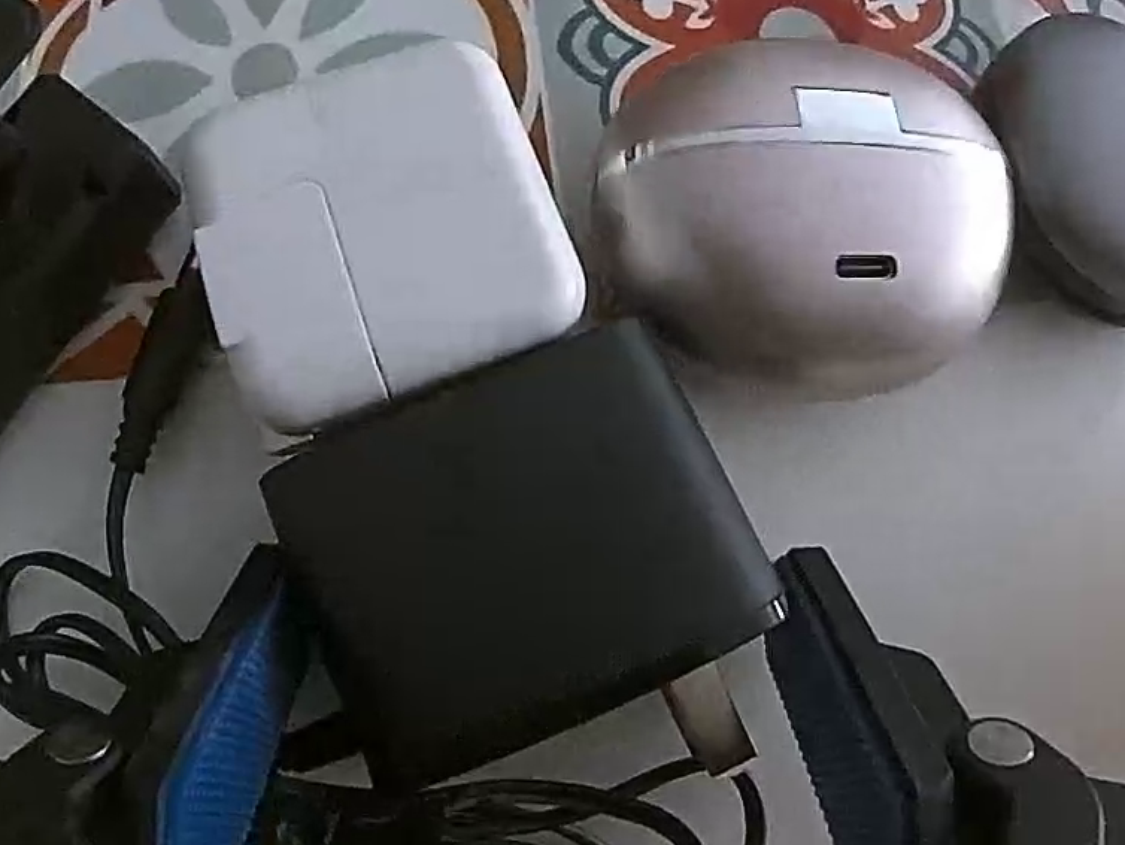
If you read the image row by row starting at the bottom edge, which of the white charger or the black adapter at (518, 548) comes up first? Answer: The black adapter
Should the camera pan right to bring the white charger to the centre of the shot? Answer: No
